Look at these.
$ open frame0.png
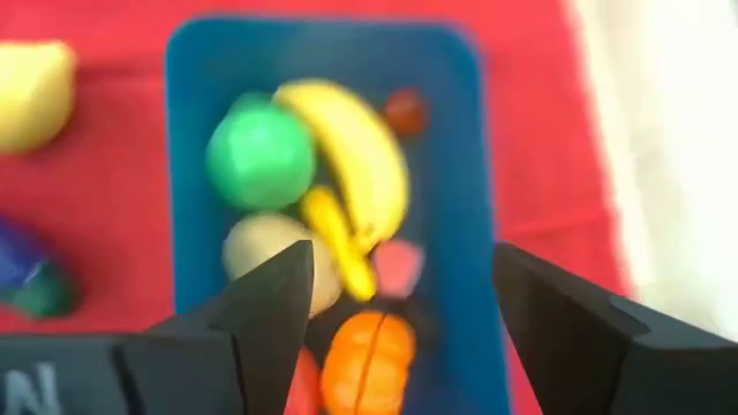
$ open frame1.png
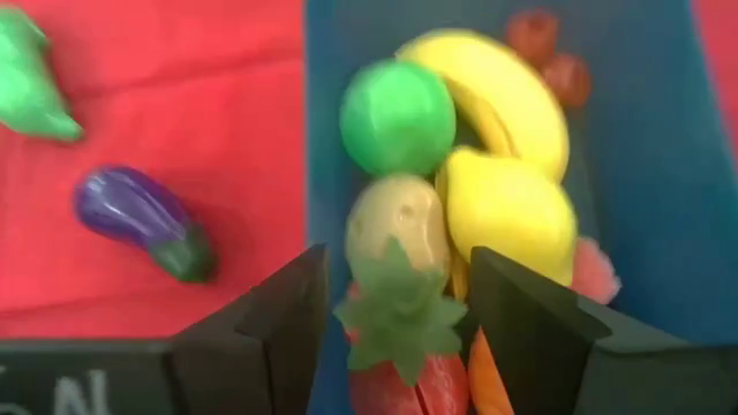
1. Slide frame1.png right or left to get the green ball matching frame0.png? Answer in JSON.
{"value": "left"}
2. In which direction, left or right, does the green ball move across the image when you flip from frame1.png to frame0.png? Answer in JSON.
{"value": "left"}
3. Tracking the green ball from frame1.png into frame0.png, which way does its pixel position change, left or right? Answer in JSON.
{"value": "left"}
